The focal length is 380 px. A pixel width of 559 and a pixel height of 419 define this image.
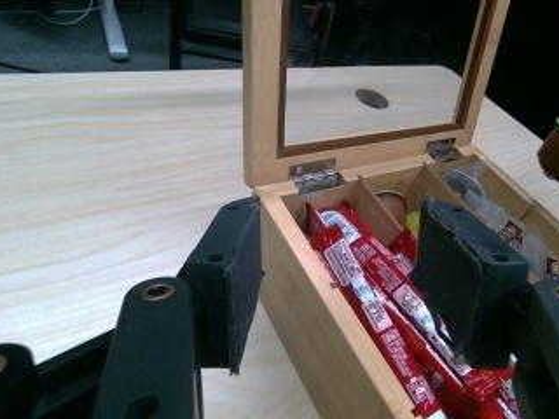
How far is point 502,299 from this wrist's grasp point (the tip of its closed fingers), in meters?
0.050

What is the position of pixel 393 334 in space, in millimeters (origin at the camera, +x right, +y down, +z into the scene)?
(59, 64, 190)

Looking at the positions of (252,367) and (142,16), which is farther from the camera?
(142,16)

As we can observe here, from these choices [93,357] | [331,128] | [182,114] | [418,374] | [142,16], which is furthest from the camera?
[142,16]

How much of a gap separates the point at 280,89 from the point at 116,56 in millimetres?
1580

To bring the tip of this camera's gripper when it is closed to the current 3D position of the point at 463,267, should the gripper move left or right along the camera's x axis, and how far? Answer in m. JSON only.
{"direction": "right", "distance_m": 0.020}

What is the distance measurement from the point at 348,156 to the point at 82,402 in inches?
9.18

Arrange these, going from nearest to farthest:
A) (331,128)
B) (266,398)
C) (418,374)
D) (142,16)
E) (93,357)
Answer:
(93,357), (418,374), (266,398), (331,128), (142,16)

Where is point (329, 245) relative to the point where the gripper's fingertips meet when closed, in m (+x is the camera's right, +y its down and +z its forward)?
(0.011, 0.013, 0.106)

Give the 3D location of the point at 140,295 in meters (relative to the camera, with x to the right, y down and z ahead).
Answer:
(-0.024, 0.015, 0.069)

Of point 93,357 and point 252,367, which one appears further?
point 252,367

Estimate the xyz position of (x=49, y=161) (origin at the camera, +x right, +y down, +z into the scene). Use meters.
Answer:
(-0.182, -0.038, 0.316)

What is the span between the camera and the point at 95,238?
27.7 cm

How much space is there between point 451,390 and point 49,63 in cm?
169.8

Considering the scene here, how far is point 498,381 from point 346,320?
0.078m

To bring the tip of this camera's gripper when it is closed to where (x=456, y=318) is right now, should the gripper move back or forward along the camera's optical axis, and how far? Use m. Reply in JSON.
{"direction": "back", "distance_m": 0.033}

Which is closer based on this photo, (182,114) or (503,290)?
(503,290)

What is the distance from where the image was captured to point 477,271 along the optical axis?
0.235 ft

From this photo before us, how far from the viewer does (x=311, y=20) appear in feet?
0.735

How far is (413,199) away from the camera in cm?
30.8

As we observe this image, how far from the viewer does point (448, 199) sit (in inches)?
11.27

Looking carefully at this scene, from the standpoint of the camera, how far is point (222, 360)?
8.0 cm

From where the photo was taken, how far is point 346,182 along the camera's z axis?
0.263 meters

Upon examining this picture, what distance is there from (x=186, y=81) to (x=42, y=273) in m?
0.270

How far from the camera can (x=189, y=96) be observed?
421 millimetres

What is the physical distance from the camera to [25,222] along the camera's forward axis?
0.899 ft

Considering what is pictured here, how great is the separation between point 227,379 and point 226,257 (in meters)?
0.179
